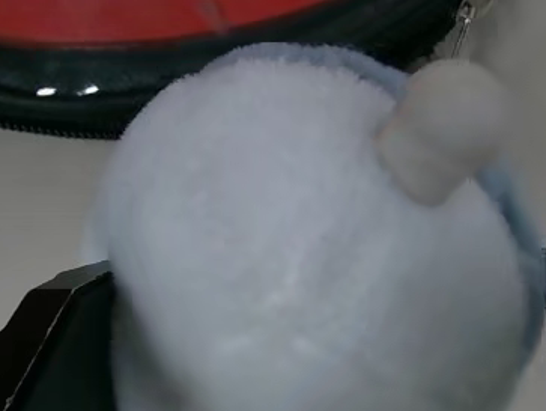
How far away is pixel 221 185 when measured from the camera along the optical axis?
78mm

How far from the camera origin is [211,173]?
0.080 meters

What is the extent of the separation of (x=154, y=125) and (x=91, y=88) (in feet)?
0.146

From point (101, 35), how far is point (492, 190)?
0.087m

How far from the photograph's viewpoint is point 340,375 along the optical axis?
0.241 ft

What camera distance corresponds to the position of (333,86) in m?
0.082

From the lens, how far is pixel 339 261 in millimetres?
73

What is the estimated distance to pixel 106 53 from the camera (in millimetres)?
126

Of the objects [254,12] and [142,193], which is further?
[254,12]

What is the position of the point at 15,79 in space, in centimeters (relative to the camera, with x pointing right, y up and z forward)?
(-5.5, 2.7, 12.5)

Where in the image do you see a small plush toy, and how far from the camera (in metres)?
[309,315], 0.072 metres

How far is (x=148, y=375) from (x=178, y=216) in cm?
2.3

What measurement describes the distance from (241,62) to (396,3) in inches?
2.30

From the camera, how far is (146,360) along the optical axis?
8.3 centimetres

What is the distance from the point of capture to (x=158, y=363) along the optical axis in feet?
0.267

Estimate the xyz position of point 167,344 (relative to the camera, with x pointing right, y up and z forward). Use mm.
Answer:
(-14, -19, 80)

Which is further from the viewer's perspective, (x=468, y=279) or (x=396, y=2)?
(x=396, y=2)

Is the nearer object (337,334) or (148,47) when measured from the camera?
(337,334)
